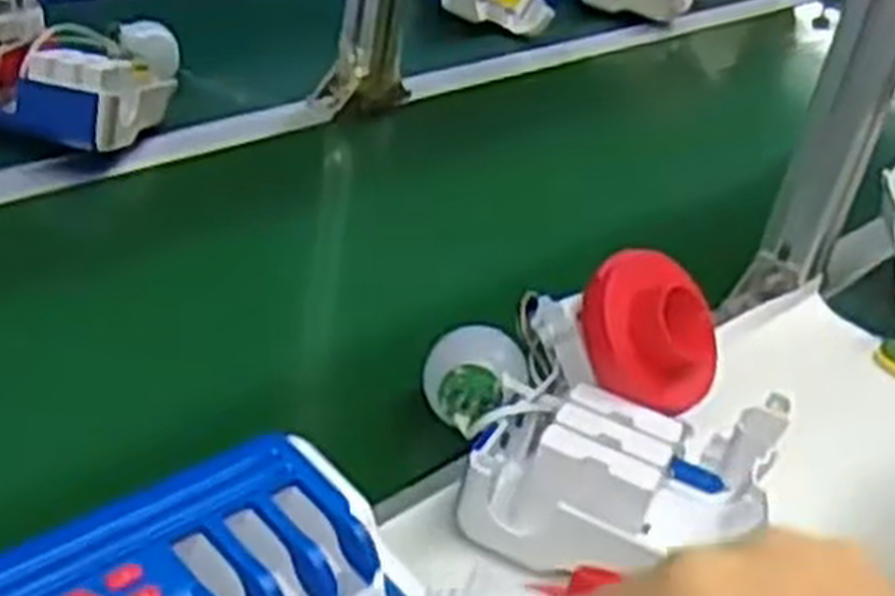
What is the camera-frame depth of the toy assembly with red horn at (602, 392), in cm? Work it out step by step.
Opposite edges: (470, 426), (788, 426)
Physical size across the view: about 17.0 cm
Apparent size = 788 - 470 = 318 px
Focal length: about 1180 px
Distance = focal length * physical size / apparent size = 1180 * 17.0 / 318 = 63.1 cm
